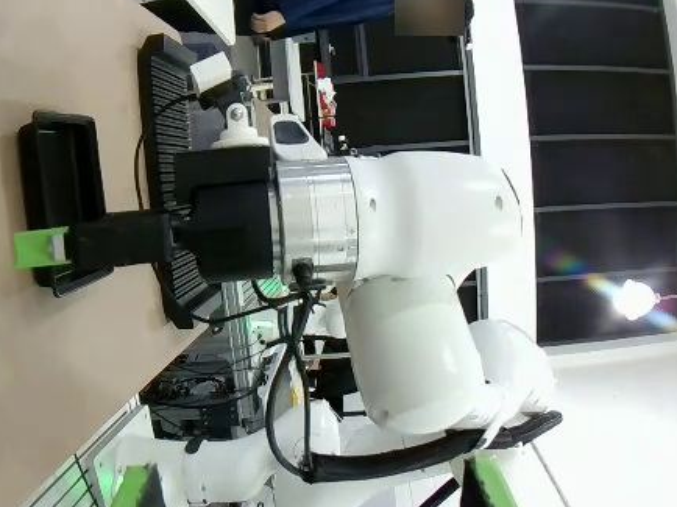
Prompt: Give the depth of pixel [144, 460] relative to the camera.
[1] 185 cm
[2] 90 cm
Response: 2

Prompt: How far is pixel [144, 460] away from pixel [139, 102]?
[1] 35 cm
[2] 61 cm
[3] 20 cm
Response: 2

Prompt: Is pixel [97, 309] more in the foreground than pixel [507, 309]?
[1] Yes
[2] No
Response: 1

Prompt: From the camera, how far is pixel [31, 401]?
[1] 165 cm
[2] 49 cm
[3] 73 cm
[4] 110 cm
Response: 2

Prompt: How much more depth does pixel [464, 46] have than pixel [139, 102]?
[1] 98 cm
[2] 47 cm
[3] 421 cm
[4] 203 cm
Response: 3

Prompt: What's the z-distance of pixel [573, 440] from the camera?
[1] 838 cm
[2] 399 cm
[3] 190 cm
[4] 1757 cm
Response: 2

Prompt: Q: distance between pixel [31, 401] and pixel [97, 309]?
[1] 40 cm
[2] 19 cm
Response: 2

